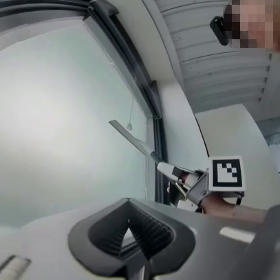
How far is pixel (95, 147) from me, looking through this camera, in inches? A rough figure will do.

10 in

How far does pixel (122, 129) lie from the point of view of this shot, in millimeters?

311 mm

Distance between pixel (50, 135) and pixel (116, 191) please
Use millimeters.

241 mm

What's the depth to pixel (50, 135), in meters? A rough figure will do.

0.16 m

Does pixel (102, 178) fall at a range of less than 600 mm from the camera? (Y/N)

Y

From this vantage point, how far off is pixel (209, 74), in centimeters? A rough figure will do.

135 cm

